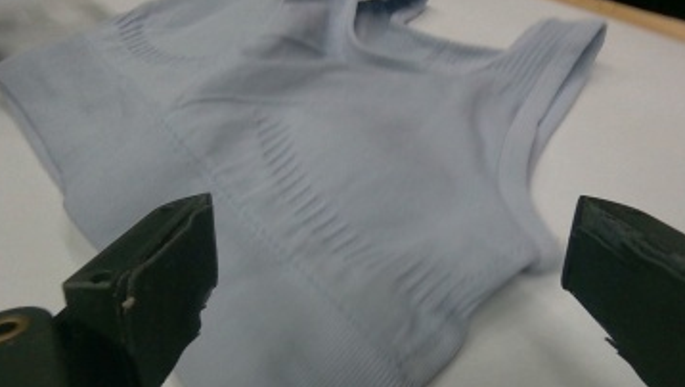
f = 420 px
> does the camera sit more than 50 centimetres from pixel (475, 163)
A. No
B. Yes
A
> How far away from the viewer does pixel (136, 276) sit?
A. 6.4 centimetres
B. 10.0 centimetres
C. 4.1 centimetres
A
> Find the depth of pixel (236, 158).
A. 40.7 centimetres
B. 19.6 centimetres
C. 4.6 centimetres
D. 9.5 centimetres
B
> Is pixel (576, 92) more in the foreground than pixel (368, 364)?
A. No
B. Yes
A
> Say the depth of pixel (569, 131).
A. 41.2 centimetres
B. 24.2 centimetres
B
